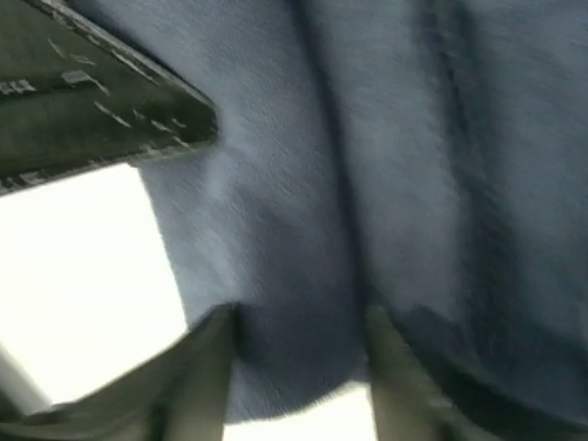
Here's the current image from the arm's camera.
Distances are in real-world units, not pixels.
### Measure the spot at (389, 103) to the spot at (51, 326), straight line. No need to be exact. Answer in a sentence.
The direct distance between the spot at (389, 103) and the spot at (51, 326) works out to 31 cm.

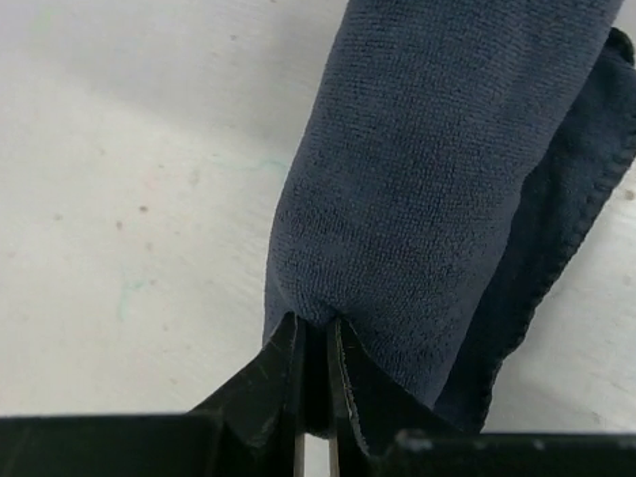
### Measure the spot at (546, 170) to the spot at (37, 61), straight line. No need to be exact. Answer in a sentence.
The direct distance between the spot at (546, 170) and the spot at (37, 61) works out to 23 cm.

